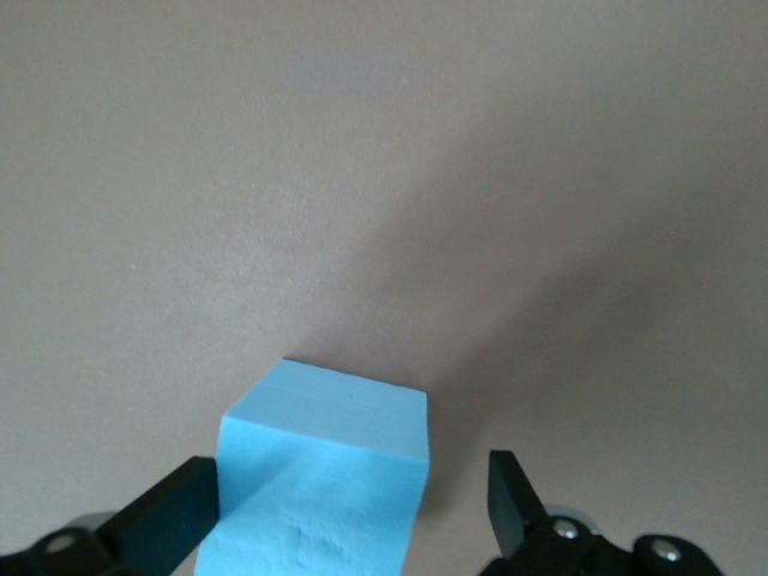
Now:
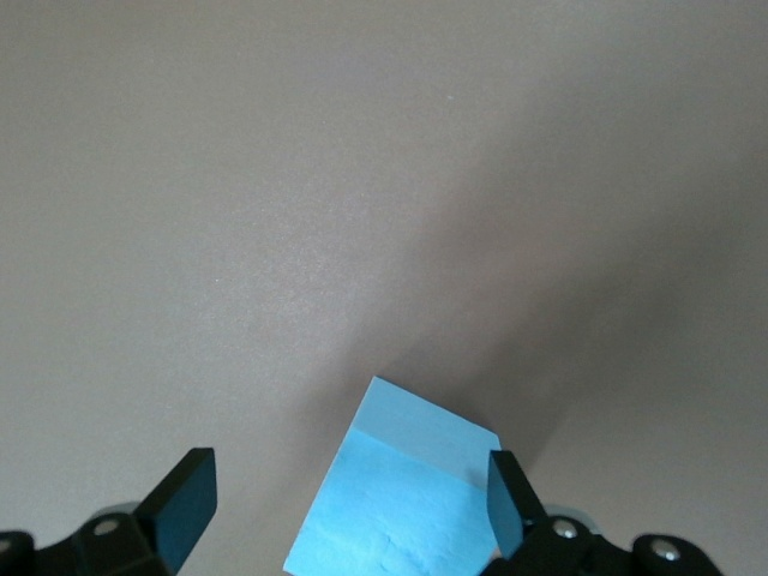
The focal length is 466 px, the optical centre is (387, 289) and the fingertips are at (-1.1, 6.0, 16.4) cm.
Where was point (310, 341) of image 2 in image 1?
[235, 341]
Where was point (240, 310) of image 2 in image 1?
[159, 301]
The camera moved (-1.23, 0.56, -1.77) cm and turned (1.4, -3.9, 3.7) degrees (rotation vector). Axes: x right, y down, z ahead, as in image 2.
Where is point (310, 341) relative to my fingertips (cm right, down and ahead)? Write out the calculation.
Same point in image 1: (235, 341)
Lens distortion: small
With the camera's turn undone = (235, 341) rotated by (-1.4, 3.9, -3.7) degrees = (273, 360)
Shift in x = 273 − 310 = -37 px
Pixels from centre = 273 − 387 = -114 px
Depth = (focal length × move right − pixels from centre × move ahead) ÷ shift = (466 × (-1.23) − (-114) × (-1.77)) ÷ (-37) = (-573.18 − 201.78) ÷ (-37) = -774.96 ÷ (-37) = 20.9 cm
Right of the camera = (x − centre x) × depth ÷ focal length = (310 − 387) × 20.9 ÷ 466 = -3.5 cm
Down from the camera = (y − centre y) × depth ÷ focal length = (341 − 289) × 20.9 ÷ 466 = 2.3 cm
Offset = (right, down, depth) − fingertips = (-3.5, 2.3, 20.9) − (-1.1, 6.0, 16.4) = (-2.4, -3.7, 4.5) cm
Between the fingers? no
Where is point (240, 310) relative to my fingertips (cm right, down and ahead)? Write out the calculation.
Same point in image 1: (159, 301)
Lens distortion: small
With the camera's turn undone = (159, 301) rotated by (-1.4, 3.9, -3.7) degrees = (198, 325)
Shift in x = 198 − 240 = -42 px
Pixels from centre = 198 − 387 = -189 px
Depth = (focal length × move right − pixels from centre × move ahead) ÷ shift = (466 × (-1.23) − (-189) × (-1.77)) ÷ (-42) = (-573.18 − 334.53) ÷ (-42) = -907.71 ÷ (-42) = 21.6 cm
Right of the camera = (x − centre x) × depth ÷ focal length = (240 − 387) × 21.6 ÷ 466 = -6.8 cm
Down from the camera = (y − centre y) × depth ÷ focal length = (310 − 289) × 21.6 ÷ 466 = 1.0 cm
Offset = (right, down, depth) − fingertips = (-6.8, 1.0, 21.6) − (-1.1, 6.0, 16.4) = (-5.7, -5.0, 5.2) cm
Between the fingers? no
